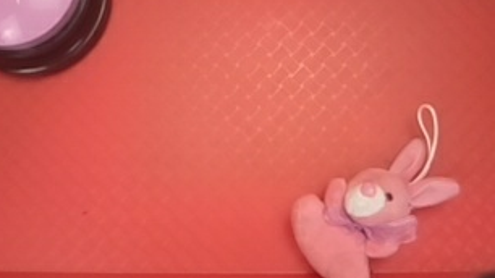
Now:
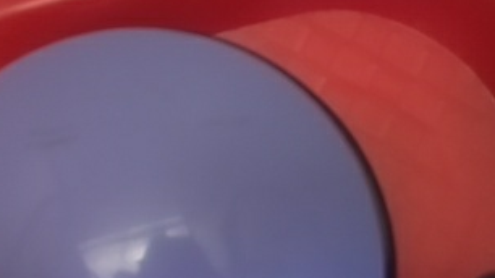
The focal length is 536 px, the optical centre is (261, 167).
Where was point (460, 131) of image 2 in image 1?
out of view
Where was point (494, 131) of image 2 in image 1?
out of view
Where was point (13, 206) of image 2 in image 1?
out of view
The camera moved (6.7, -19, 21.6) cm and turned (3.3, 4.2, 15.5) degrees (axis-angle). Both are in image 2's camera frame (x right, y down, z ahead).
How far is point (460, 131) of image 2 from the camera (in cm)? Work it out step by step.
In image 1: out of view, so can't triangulate
Depth ≈ 11.4 cm
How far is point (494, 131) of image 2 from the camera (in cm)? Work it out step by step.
In image 1: out of view, so can't triangulate
Depth ≈ 11.4 cm
